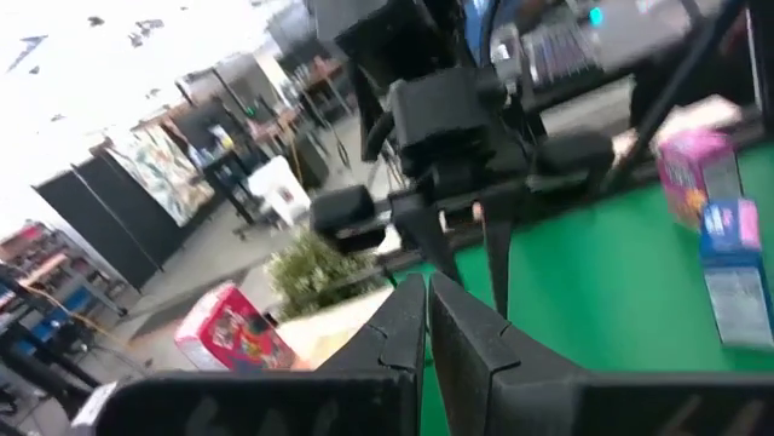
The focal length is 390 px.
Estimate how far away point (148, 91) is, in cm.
426.1
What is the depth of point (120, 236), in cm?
419.8
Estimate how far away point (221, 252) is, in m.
4.230
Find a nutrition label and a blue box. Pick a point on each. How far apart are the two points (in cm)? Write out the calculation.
Nutrition label: at (734, 286), depth ≈ 33.1 cm
Blue box: at (732, 252), depth ≈ 31.8 cm
Offset in the image plane ≈ 3.3 cm
Depth offset = 33.1 - 31.8 = 1.3 cm
Straight-line distance = √(offset in the image plane² + depth offset²) = √(3.3² + 1.3²) = 3.5 cm
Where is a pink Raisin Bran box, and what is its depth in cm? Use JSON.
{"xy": [694, 155], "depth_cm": 42.9}
